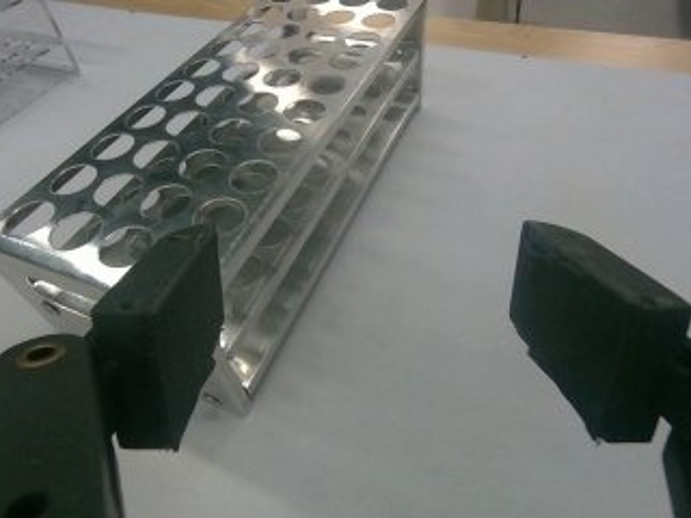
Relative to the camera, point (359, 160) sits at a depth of 27 centimetres.
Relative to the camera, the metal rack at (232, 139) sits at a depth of 20 centimetres.
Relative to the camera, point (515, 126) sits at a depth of 31 centimetres.
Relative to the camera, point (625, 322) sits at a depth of 7 centimetres.
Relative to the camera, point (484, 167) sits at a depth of 29 centimetres.
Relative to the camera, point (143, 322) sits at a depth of 7 centimetres.
